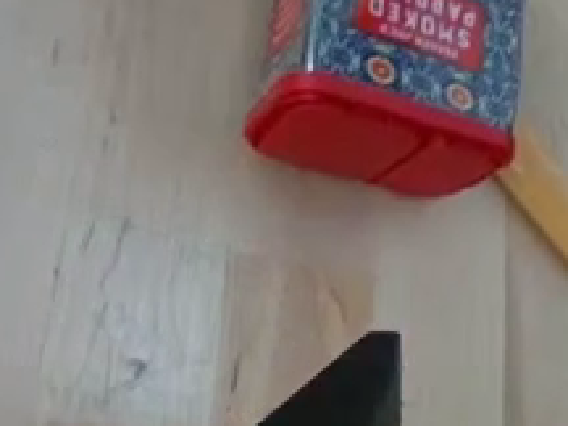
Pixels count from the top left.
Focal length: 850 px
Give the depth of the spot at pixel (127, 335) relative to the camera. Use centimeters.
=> 22.1
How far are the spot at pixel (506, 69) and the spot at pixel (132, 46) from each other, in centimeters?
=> 10.1
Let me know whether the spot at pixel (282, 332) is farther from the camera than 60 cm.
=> Nope
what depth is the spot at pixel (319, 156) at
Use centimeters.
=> 22.8
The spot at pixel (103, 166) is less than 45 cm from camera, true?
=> Yep
